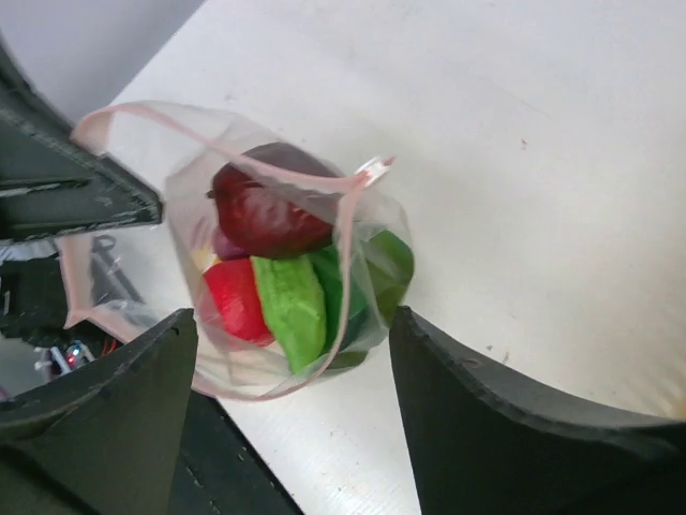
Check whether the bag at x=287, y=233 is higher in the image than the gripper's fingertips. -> Yep
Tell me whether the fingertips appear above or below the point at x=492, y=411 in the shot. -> Above
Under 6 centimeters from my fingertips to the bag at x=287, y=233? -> Nope
